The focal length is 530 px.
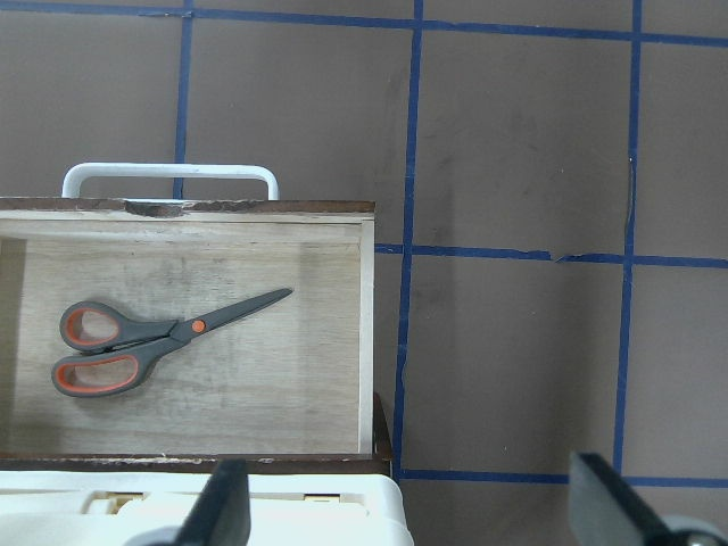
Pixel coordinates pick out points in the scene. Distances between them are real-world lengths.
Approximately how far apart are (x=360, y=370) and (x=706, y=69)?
49.8cm

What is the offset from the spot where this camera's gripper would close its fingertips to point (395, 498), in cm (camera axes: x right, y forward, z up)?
(0.4, 16.5, -8.2)

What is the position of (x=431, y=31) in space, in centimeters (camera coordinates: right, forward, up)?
(6.5, 55.8, 25.3)

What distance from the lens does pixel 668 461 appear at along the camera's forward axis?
566 mm

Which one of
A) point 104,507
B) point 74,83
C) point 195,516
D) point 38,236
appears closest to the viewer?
point 195,516

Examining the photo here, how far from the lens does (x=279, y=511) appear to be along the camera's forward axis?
30.2 cm

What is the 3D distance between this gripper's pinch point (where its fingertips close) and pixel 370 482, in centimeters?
19.0

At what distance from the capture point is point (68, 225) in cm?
40.6

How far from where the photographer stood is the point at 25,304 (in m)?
0.435

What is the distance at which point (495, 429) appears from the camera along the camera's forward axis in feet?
1.842

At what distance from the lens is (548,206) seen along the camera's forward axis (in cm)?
56.2

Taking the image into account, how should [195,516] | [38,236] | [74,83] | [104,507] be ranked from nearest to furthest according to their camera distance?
[195,516]
[104,507]
[38,236]
[74,83]

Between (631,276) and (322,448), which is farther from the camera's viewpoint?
(631,276)

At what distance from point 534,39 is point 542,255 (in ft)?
0.759

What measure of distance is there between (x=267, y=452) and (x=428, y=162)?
32.7 centimetres

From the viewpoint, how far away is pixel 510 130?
1.840 ft

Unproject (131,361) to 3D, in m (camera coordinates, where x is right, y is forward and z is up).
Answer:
(-0.198, 0.435, -0.076)

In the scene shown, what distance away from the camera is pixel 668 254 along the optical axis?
56.6cm

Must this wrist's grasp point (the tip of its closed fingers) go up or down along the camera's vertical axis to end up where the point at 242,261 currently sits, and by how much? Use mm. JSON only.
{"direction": "up", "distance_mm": 67}

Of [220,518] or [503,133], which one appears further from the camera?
[503,133]

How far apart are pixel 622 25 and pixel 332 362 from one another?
0.473 metres

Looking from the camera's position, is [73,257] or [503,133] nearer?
[73,257]

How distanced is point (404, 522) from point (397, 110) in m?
0.403

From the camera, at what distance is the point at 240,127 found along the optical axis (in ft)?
1.814

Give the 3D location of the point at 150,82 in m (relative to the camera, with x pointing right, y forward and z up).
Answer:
(-0.231, 0.549, 0.196)

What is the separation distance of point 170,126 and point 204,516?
0.513 meters

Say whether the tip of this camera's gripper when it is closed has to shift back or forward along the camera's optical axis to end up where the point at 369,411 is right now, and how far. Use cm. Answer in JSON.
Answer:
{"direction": "forward", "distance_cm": 24.7}
